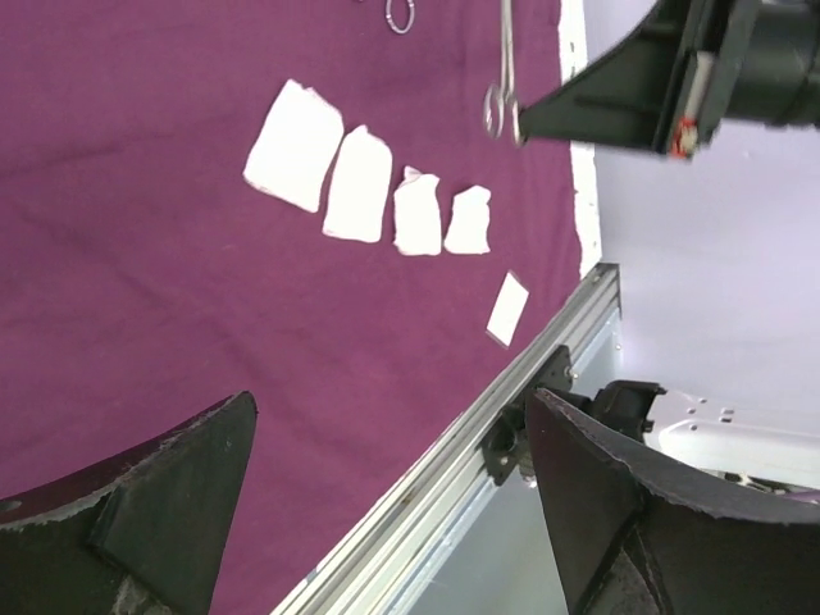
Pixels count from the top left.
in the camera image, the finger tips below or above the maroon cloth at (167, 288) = below
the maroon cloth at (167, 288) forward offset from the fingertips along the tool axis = 102 millimetres
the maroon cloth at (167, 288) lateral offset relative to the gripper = left 122 millimetres
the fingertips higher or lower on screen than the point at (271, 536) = higher
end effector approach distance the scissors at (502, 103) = 193 millimetres
